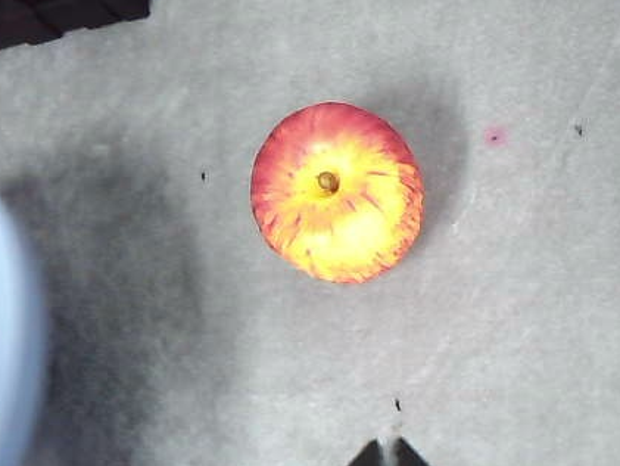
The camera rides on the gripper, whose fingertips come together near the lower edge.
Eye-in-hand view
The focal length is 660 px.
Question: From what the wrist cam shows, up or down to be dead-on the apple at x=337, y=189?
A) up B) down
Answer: A)

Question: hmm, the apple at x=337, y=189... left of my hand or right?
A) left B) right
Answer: A)

